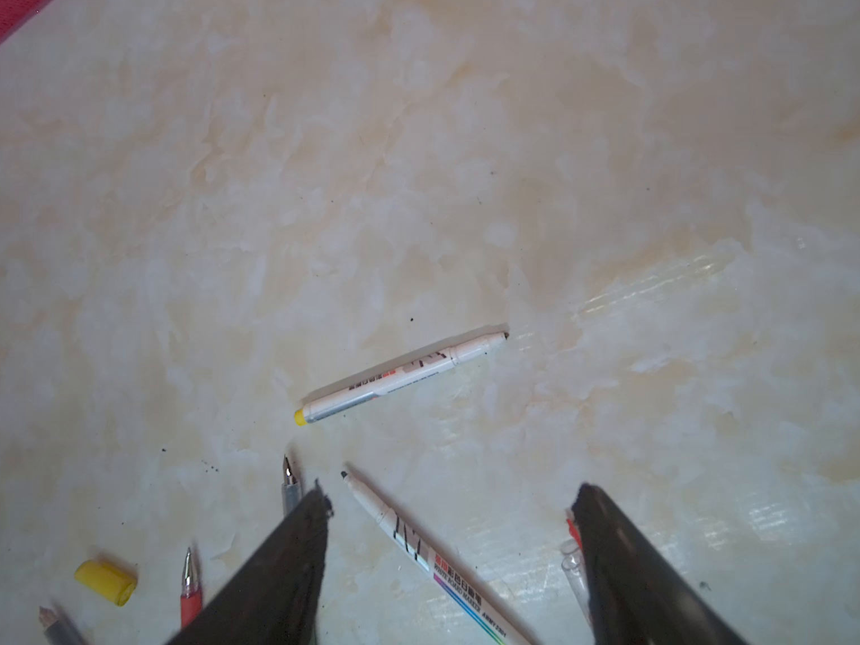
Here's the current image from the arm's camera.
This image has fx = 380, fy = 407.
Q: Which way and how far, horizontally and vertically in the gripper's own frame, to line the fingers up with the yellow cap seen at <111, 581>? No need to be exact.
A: It's 22 cm to the left and 18 cm down.
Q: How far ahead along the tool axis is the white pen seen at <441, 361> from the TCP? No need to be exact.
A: Approx. 10 cm.
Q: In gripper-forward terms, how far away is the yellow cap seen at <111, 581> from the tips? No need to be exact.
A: 8 cm or so.
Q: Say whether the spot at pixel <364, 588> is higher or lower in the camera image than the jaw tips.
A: In the camera image, the spot at pixel <364, 588> appears lower than the jaw tips.
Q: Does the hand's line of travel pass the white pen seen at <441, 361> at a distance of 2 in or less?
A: yep
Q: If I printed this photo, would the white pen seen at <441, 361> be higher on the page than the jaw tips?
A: Yep.
